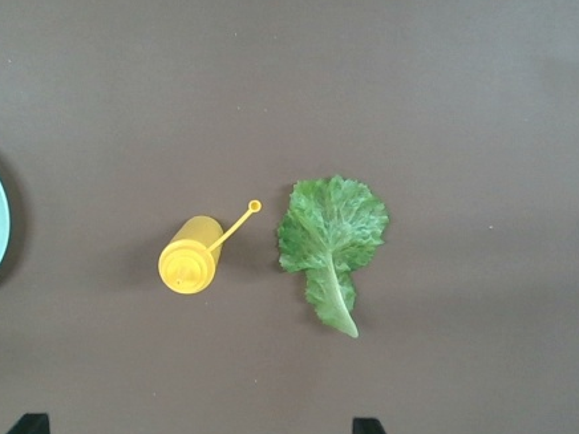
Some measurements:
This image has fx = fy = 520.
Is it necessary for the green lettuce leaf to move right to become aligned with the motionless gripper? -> no
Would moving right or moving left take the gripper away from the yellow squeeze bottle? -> right
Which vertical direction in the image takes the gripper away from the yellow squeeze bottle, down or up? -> down
